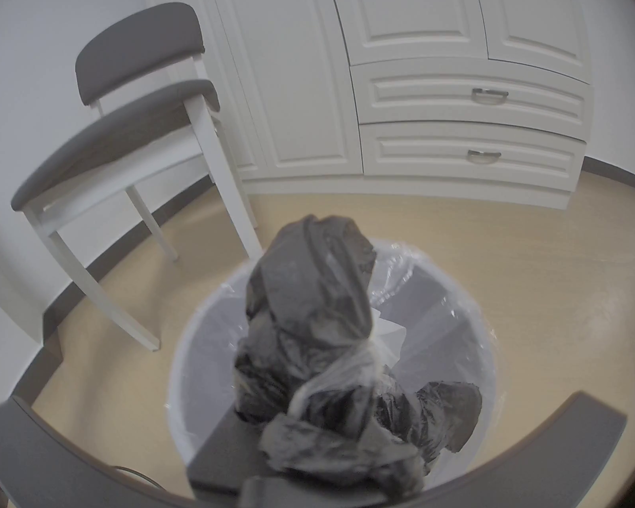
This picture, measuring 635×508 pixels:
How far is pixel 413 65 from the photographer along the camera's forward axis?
40.3 centimetres

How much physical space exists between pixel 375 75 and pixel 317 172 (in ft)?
1.318

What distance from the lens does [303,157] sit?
73.6cm

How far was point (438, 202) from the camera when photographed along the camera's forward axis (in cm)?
64.6

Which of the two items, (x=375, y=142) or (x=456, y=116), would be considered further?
(x=375, y=142)

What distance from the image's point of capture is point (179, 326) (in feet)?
1.425

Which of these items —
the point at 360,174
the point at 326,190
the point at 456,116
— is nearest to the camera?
the point at 456,116

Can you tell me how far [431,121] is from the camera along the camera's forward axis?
0.499 m

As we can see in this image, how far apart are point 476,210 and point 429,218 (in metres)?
0.178

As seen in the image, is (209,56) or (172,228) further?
(172,228)

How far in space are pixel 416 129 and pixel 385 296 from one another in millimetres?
588

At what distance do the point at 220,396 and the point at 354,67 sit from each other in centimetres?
75.1

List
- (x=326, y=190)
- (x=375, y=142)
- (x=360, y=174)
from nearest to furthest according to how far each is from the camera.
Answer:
(x=375, y=142)
(x=360, y=174)
(x=326, y=190)

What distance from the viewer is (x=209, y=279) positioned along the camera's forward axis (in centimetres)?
55.3

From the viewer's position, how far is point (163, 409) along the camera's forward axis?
283 mm

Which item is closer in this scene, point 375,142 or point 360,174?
point 375,142

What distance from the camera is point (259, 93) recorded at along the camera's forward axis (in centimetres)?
59.0

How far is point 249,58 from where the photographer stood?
1.635 feet

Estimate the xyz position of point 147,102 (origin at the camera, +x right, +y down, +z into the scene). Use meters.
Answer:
(-0.184, -0.166, 0.143)

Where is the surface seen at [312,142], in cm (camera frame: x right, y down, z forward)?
(-0.9, -40.0, 67.6)

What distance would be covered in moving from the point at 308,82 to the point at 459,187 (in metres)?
0.610

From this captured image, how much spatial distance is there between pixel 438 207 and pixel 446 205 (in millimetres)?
32

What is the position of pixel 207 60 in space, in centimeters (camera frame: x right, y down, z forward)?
(-40.7, -74.9, 51.9)
